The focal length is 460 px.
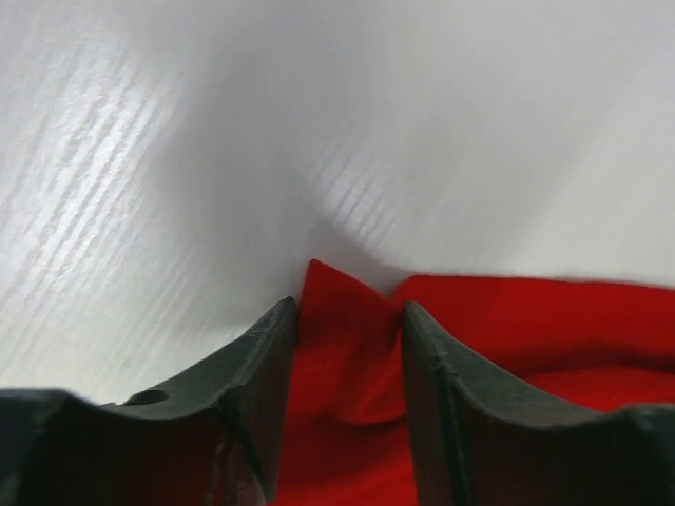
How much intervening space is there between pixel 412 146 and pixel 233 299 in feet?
0.247

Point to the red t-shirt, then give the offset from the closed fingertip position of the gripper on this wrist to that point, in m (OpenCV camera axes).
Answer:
(581, 336), offset (0.102, 0.017, 0.041)

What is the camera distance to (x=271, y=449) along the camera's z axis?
100mm

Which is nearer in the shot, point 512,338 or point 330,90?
point 330,90

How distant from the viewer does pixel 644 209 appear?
0.598ft

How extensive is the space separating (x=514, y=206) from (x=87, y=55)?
139 mm

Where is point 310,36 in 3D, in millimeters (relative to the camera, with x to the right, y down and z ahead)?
(-7, -60, 126)

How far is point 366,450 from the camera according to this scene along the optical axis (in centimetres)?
16.9

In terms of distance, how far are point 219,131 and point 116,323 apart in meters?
0.066

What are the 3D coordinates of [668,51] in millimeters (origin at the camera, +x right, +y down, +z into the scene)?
(119, -73, 160)

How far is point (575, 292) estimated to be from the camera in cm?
18.3

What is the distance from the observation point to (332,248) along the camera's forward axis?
150 mm

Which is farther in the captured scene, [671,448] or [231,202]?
[231,202]

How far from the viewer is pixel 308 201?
0.142 metres

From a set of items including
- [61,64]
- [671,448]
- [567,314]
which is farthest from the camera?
[567,314]

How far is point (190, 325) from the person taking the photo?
0.145m

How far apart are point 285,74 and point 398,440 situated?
135mm

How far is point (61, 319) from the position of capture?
13.4cm
